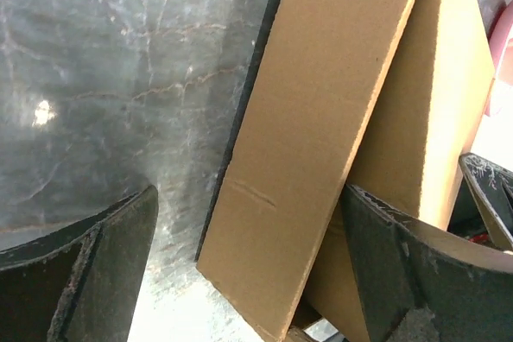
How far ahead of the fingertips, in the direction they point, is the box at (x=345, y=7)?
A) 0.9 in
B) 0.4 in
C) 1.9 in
C
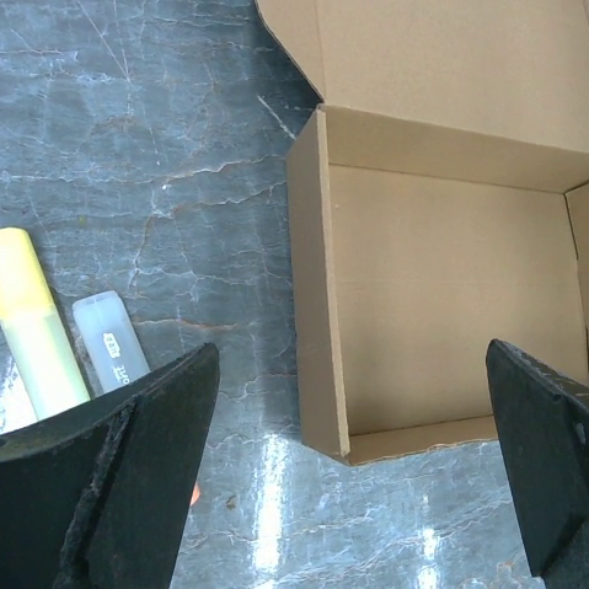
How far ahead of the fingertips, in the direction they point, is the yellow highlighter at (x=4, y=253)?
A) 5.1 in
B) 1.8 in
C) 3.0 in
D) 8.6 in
C
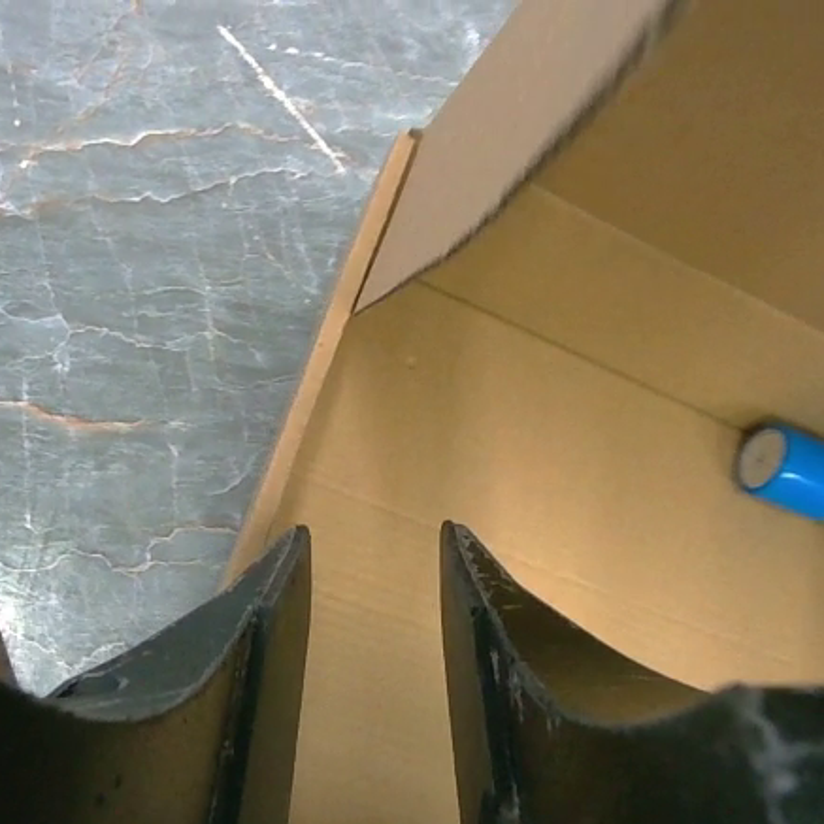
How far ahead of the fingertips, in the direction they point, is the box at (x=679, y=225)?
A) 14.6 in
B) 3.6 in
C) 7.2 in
B
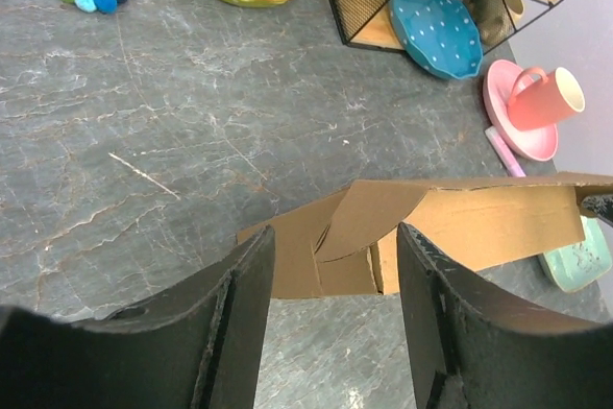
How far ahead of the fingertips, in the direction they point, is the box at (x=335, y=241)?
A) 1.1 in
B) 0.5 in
A
